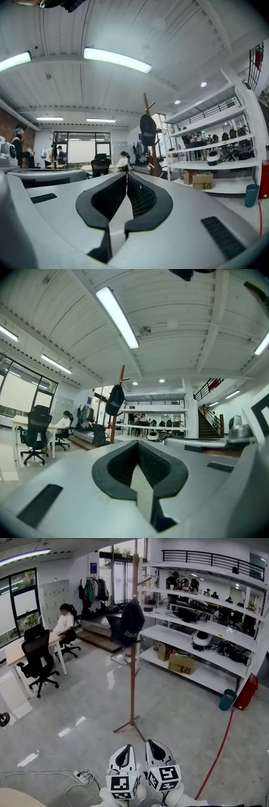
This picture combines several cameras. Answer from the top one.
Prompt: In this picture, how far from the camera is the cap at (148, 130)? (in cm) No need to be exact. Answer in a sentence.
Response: That's 64 cm.

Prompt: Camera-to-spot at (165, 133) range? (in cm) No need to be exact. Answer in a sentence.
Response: It's roughly 200 cm from the lens.

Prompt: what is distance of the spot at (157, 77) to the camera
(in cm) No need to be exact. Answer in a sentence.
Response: The spot at (157, 77) sits about 171 cm away.

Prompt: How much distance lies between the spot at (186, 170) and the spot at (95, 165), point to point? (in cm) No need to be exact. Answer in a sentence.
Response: They're about 203 cm apart.

